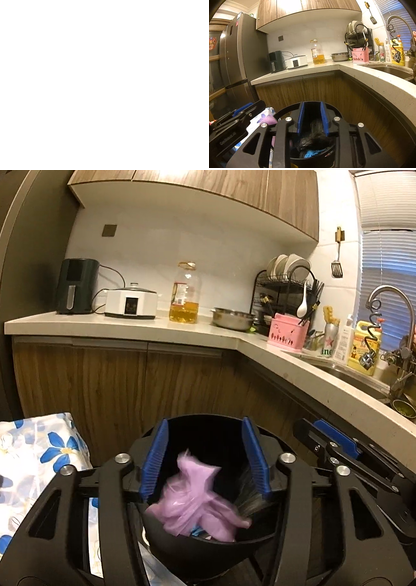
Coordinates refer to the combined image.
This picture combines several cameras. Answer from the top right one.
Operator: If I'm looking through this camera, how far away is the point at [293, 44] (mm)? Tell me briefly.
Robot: The estimated depth of the point at [293, 44] from the camera is 1123 millimetres.
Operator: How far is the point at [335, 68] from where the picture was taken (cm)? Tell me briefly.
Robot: The range from the camera to the point at [335, 68] is 65.7 centimetres.
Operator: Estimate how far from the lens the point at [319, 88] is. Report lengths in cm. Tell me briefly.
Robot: From the viewpoint of this photo, the point at [319, 88] is 74.2 centimetres away.
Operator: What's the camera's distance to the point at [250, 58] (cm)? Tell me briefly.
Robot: Relative to the camera, the point at [250, 58] sits at a depth of 75.0 centimetres.
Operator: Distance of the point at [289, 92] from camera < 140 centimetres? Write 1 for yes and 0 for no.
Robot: 1
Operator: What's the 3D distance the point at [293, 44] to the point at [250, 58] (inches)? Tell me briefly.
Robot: The real-world distance between the point at [293, 44] and the point at [250, 58] is approximately 27.0 inches.
